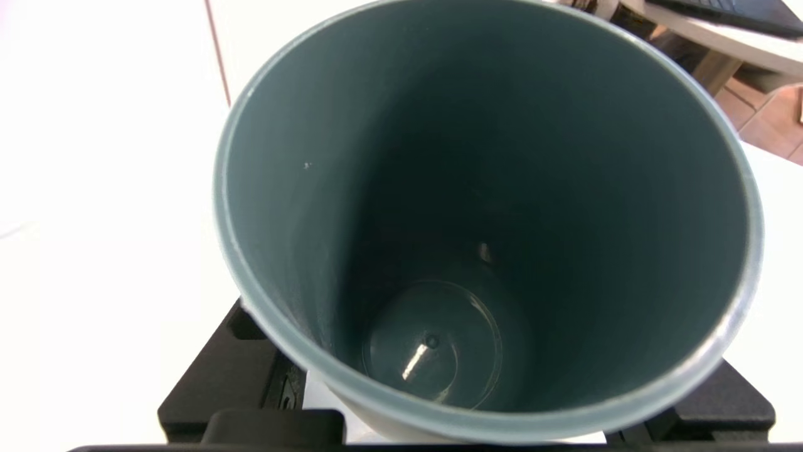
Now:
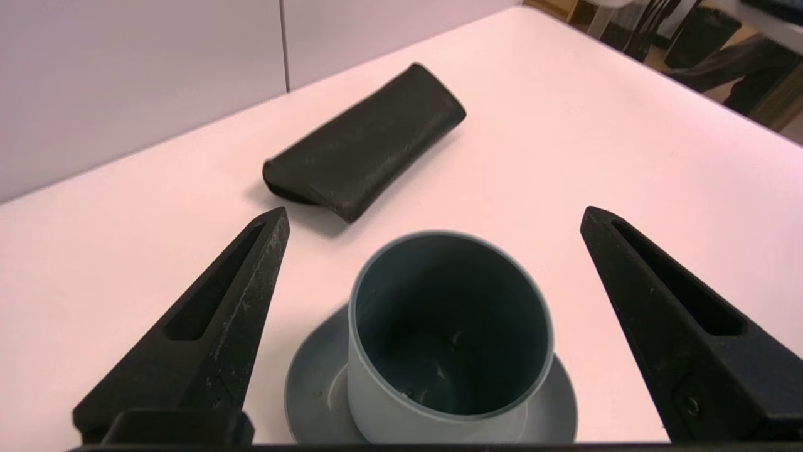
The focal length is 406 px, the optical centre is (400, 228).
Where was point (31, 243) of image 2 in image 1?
out of view
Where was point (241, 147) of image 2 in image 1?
[192, 182]
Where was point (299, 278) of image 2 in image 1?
hidden
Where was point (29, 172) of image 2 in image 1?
out of view
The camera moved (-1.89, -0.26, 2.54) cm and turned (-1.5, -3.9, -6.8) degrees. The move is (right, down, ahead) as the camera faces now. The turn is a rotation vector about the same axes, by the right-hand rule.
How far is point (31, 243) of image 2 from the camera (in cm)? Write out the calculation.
Same point in image 1: out of view, so can't triangulate
Depth ~ 25.8 cm
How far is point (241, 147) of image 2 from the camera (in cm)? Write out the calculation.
Same point in image 1: (192, 182)
Lens distortion: small
With the camera's turn undone = (192, 182) rotated by (1.5, 3.9, 6.8) degrees = (232, 151)
Parallax in x = 232 - 241 = -9 px, too small to triangulate
Depth ~ 33.4 cm
